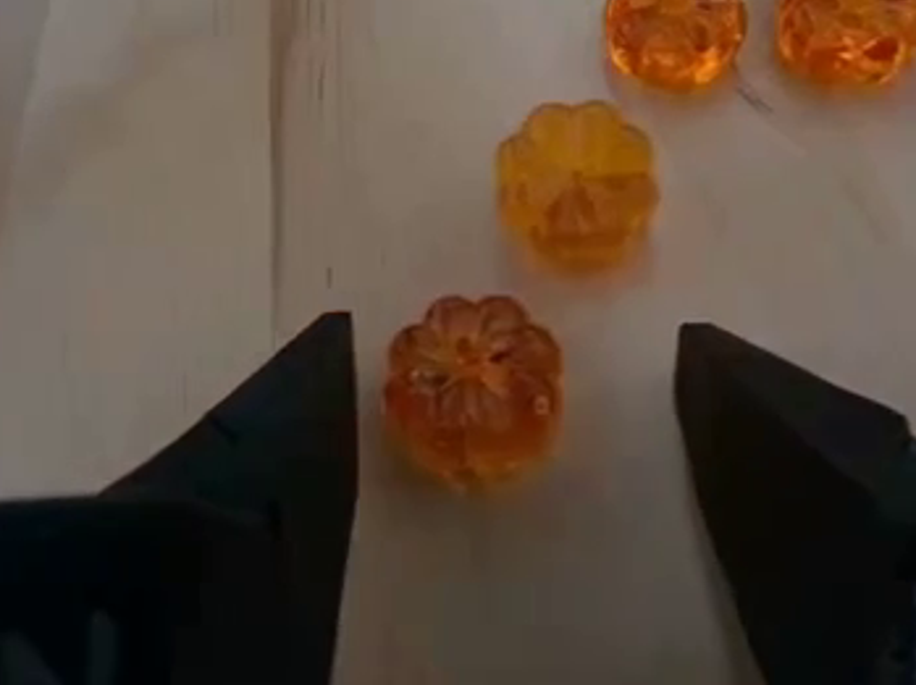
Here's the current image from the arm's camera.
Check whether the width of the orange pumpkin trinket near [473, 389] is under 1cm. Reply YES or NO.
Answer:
NO
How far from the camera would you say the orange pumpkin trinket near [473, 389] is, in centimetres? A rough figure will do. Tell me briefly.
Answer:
Depth: 10cm.
